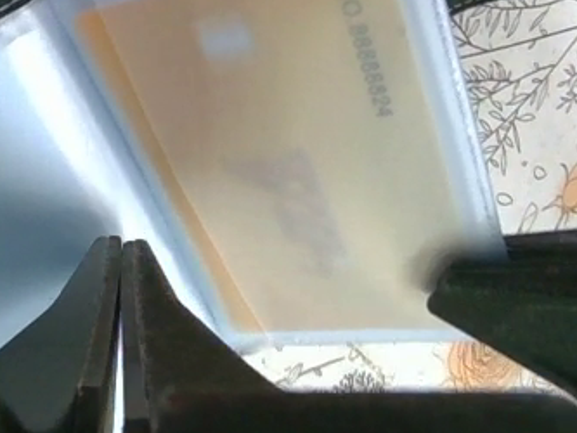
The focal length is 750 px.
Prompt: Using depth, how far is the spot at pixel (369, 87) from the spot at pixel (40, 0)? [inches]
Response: That's roughly 2.4in.

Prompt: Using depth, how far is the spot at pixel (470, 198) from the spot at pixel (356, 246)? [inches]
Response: That's roughly 0.9in.

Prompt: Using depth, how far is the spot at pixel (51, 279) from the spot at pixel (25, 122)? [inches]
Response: That's roughly 1.3in.

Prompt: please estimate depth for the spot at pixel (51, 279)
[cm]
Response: The spot at pixel (51, 279) sits about 14.3cm away.

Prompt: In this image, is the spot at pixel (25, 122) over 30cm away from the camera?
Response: No

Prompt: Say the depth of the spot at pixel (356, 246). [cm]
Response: 14.7cm or so.

